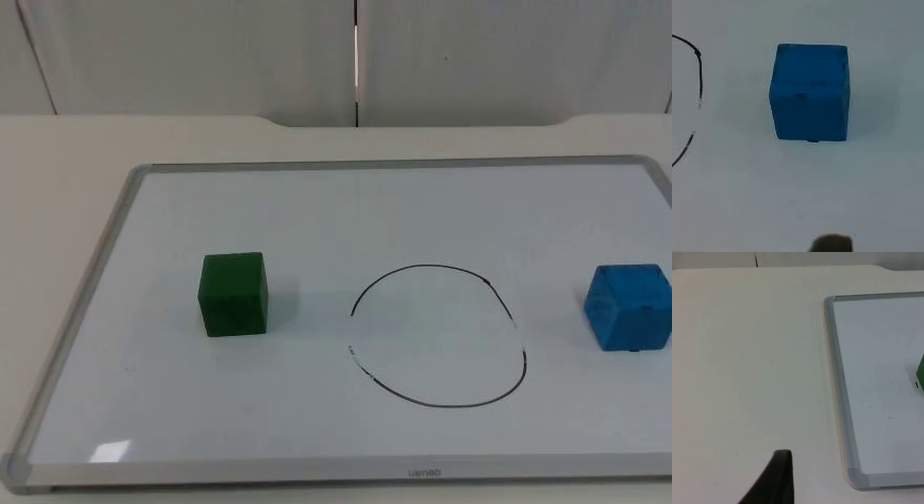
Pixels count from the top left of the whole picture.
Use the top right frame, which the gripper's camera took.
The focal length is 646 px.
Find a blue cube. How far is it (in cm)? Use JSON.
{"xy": [811, 92], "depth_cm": 42.2}
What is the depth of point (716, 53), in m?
0.523
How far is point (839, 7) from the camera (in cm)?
55.6
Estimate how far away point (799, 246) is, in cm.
41.1
